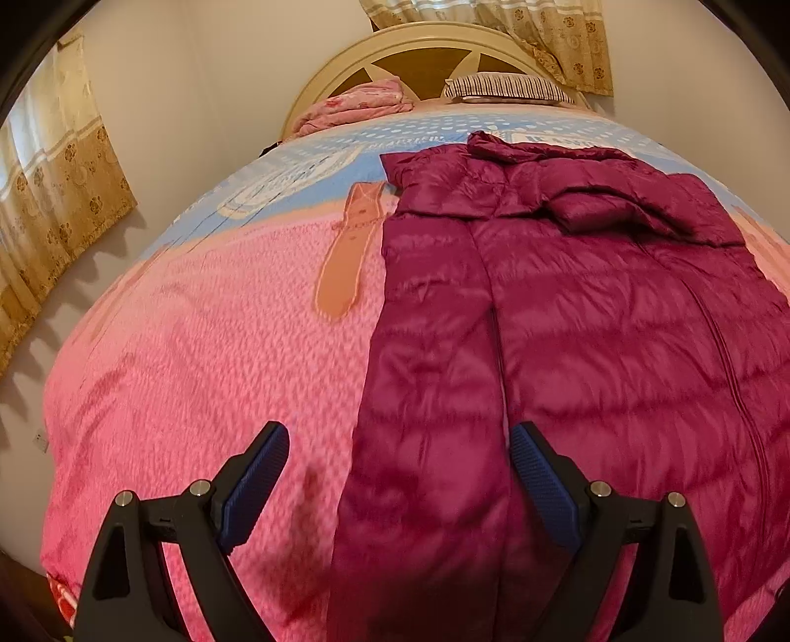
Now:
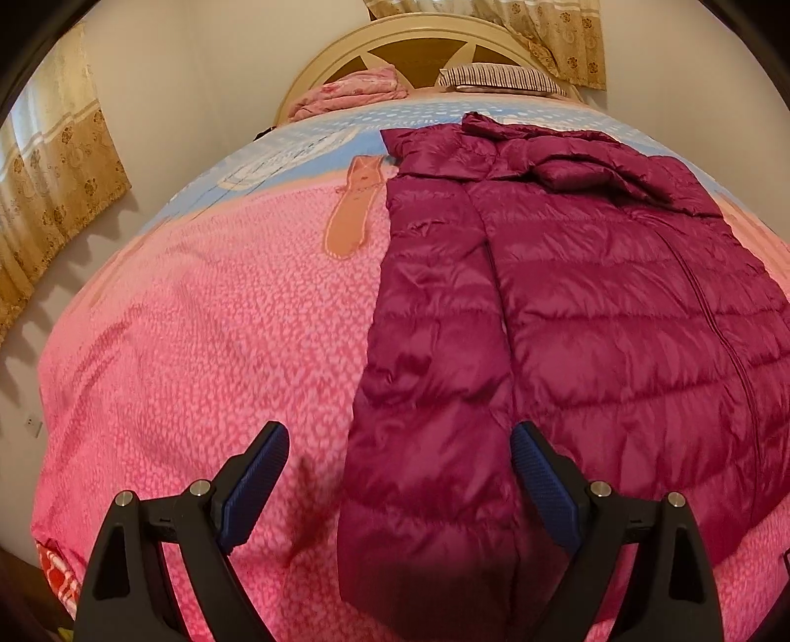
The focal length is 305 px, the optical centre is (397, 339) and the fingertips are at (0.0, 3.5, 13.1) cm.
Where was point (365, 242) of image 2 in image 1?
[357, 301]
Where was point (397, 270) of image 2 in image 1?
[386, 356]
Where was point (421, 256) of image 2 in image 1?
[416, 334]
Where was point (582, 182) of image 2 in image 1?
[601, 221]
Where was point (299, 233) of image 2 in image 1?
[290, 283]
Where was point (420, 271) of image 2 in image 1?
[414, 358]
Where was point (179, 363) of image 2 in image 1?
[170, 429]
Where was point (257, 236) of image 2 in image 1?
[248, 282]
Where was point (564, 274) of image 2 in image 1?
[580, 352]
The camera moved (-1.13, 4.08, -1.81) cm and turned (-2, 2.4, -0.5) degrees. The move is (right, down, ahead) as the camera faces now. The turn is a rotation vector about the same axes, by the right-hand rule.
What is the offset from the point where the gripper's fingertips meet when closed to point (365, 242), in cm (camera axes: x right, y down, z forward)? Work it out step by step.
Same point in image 1: (357, 301)
Lens distortion: too large to triangulate
Depth by eye ≈ 22.9 cm
Right of the camera ≈ -2.5 cm
Down from the camera ≈ -7.6 cm
From the fingertips = (right, down, depth) - fingertips = (-2.5, -7.6, 22.9) - (0.0, 3.5, 13.1) = (-2.5, -11.1, 9.8) cm
Between the fingers? no
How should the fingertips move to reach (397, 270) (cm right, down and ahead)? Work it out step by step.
Same point in image 1: (386, 356)
Lens distortion: small
With the camera's turn undone = (386, 356) rotated by (2, -2.4, 0.5) degrees = (373, 345)
Parallax in y = 345 - 270 = 75 px
Pixels from centre = 345 - 339 = 6 px
Depth = (focal length · move down - pixels from centre · move ahead) / parallax = (305 · 4.08 - 6 · (-1.81)) / 75 = (1244.4 - (-10.86)) / 75 = 1255.26 / 75 = 16.7 cm
Right of the camera = (x - centre x) · depth / focal length = (397 - 397) · 16.7 / 305 = 0.0 cm
Down from the camera = (y - centre y) · depth / focal length = (270 - 339) · 16.7 / 305 = -3.8 cm
From the fingertips = (right, down, depth) - fingertips = (0.0, -3.8, 16.7) - (0.0, 3.5, 13.1) = (0.0, -7.3, 3.6) cm
Between the fingers? no
